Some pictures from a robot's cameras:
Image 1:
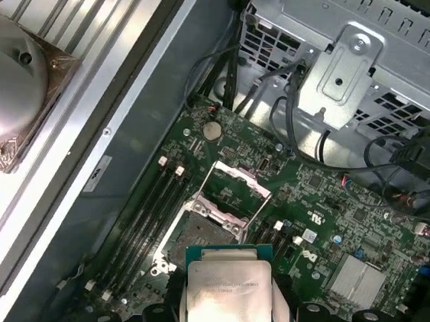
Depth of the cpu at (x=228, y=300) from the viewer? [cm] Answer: 15.0 cm
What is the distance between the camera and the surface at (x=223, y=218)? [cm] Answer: 31.4 cm
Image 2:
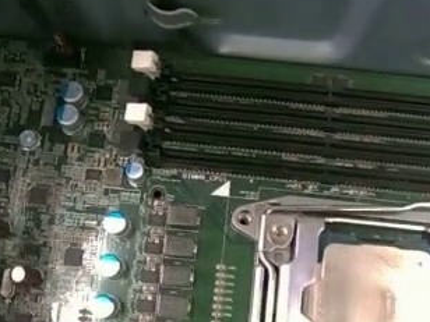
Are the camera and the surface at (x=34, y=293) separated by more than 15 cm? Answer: yes
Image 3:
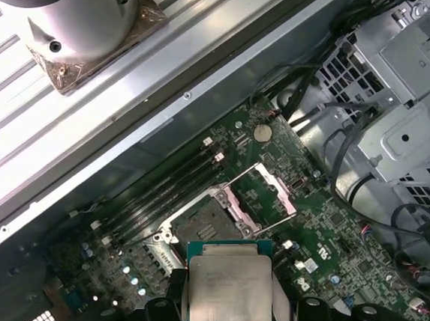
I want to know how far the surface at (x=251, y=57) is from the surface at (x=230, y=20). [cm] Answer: 21.1 cm
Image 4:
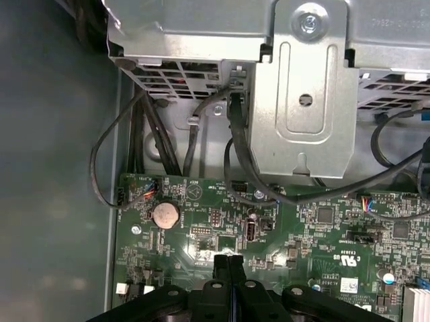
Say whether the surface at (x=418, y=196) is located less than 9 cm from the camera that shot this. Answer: no
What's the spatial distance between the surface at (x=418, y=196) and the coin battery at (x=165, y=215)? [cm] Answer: 19.4 cm
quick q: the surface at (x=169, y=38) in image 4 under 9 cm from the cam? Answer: no
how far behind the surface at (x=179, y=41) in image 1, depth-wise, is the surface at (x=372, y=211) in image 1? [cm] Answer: 9.5 cm
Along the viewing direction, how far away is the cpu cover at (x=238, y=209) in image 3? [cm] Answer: 31.3 cm
